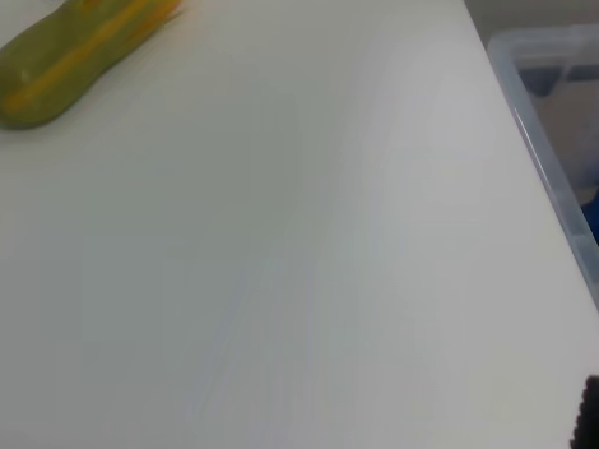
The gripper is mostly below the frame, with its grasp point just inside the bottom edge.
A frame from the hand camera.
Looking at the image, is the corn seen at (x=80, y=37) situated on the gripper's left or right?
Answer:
Left.
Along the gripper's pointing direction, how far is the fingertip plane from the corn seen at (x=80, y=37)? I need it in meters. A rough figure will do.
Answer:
0.41 m.
